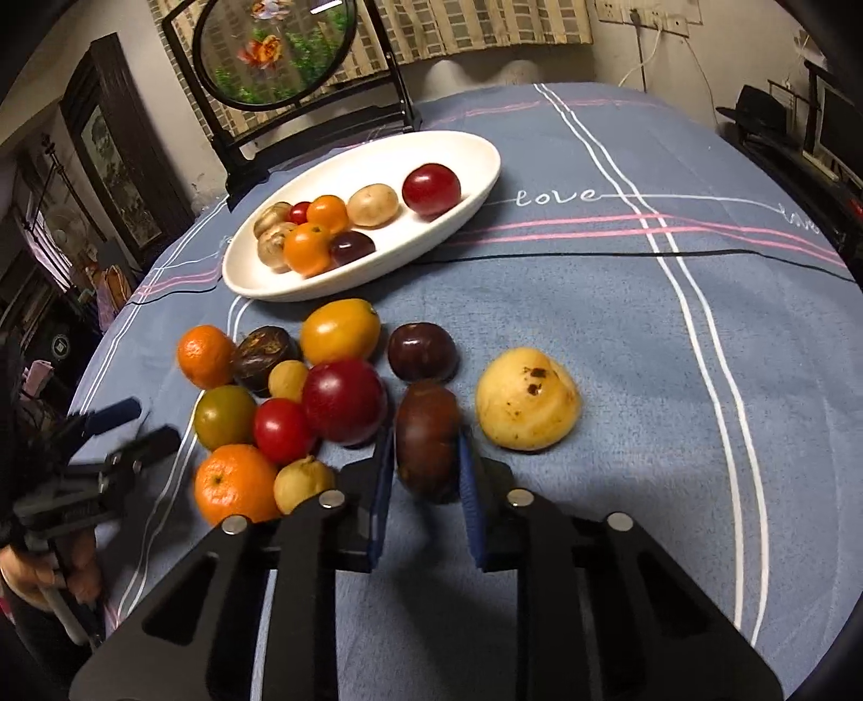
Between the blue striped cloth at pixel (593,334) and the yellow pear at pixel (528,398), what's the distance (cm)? 6.3 cm
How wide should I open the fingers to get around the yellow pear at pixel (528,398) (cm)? 3.7 cm
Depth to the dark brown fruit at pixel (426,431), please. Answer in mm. 106 mm
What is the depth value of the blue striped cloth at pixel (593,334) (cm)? 14.2 cm
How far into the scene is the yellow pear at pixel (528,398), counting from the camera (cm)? 10.5 cm
